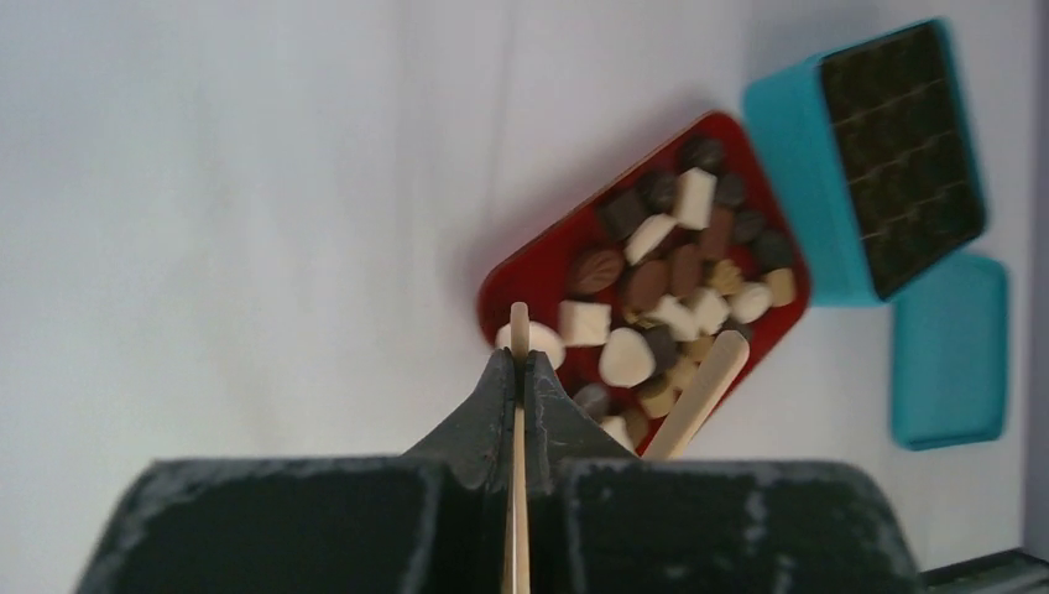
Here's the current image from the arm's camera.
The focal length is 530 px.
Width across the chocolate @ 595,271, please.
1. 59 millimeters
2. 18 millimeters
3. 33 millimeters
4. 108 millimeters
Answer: 3
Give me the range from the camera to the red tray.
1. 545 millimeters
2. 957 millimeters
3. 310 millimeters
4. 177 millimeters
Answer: 3
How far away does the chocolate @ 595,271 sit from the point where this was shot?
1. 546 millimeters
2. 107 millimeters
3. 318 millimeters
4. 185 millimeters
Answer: 3
